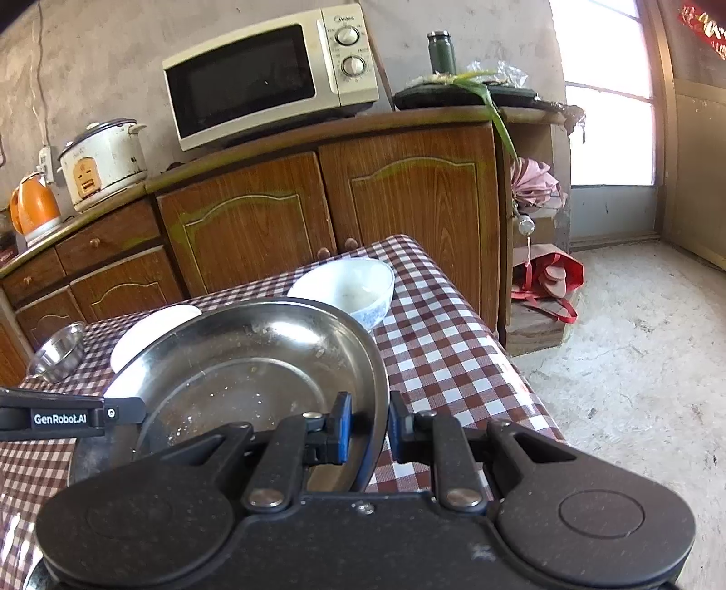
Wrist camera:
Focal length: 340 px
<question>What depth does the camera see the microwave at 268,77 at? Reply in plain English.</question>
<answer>The microwave at 268,77 sits about 57.2 cm away.</answer>
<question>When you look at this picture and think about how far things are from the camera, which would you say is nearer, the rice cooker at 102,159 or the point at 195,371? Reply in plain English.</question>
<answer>It looks like the point at 195,371 is nearer.</answer>
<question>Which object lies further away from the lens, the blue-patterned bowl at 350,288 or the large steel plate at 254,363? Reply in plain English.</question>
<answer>I'd go with the blue-patterned bowl.</answer>
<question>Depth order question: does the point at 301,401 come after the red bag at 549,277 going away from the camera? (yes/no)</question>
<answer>No.</answer>
